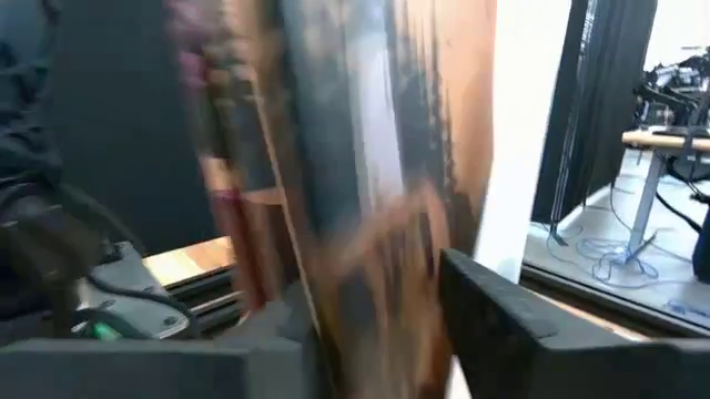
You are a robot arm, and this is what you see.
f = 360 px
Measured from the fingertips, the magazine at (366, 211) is 3.9 cm away.
